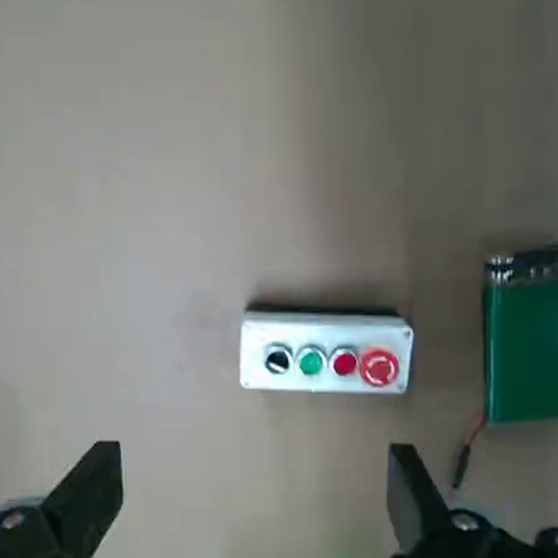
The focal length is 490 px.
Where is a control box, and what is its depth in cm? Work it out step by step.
Location: (326, 355)
Edges: (242, 346), (411, 355)
Apparent span = sqrt((411 - 242)**2 + (355 - 346)**2) = 169 px
True span ~ 16.9 cm
Depth = focal length * true span / apparent span = 490 * 16.9 / 169 = 49.0 cm
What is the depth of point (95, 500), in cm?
12.5
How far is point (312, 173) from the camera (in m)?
0.508
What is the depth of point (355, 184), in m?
0.512
